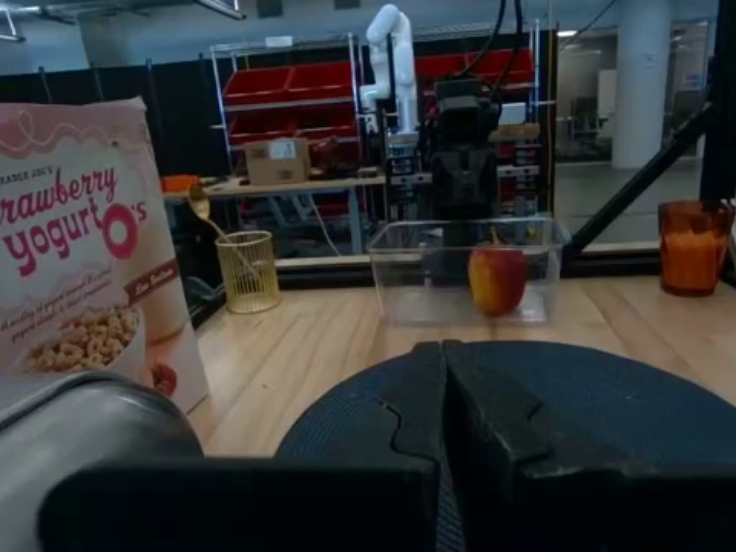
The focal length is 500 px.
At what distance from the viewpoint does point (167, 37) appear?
476.6cm

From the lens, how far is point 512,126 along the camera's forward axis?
2.577m

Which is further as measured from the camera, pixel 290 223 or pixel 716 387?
pixel 290 223

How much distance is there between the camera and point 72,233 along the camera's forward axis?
1.209 ft

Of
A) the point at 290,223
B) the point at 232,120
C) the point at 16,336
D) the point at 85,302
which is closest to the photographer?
the point at 16,336

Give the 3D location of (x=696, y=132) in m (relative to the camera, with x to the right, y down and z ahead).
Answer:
(0.452, -0.197, 0.647)

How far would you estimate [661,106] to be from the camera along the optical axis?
4.574 meters

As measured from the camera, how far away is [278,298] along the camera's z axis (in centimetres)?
75.9

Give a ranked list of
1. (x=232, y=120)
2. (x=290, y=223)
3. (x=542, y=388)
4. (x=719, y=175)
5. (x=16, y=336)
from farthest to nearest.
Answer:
(x=232, y=120) > (x=290, y=223) > (x=719, y=175) > (x=542, y=388) > (x=16, y=336)

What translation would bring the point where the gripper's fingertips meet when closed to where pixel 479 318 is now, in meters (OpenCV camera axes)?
(0.122, 0.033, 0.507)

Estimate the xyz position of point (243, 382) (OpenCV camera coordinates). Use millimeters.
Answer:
(-128, 111, 524)

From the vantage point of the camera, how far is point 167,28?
4756 mm

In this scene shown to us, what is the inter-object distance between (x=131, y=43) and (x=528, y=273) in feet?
17.366

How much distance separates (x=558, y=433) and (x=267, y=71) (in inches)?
192.18

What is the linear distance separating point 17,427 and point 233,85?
4.895m

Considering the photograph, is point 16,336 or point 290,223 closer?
point 16,336

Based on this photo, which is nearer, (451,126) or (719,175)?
(451,126)

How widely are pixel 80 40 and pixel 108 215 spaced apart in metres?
5.414

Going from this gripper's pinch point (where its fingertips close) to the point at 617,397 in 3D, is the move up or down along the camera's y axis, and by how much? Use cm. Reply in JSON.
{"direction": "down", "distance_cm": 8.7}

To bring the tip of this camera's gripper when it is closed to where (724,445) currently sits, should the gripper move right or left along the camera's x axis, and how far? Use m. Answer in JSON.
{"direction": "right", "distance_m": 0.247}

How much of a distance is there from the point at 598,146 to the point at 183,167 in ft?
13.084

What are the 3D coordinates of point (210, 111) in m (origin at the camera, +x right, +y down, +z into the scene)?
(-1.410, -1.491, 4.602)

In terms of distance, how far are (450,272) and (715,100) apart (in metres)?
0.436

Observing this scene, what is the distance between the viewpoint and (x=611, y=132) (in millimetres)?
4732

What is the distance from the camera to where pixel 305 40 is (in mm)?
4543

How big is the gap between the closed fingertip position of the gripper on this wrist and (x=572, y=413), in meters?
0.347

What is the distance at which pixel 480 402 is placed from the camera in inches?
2.91
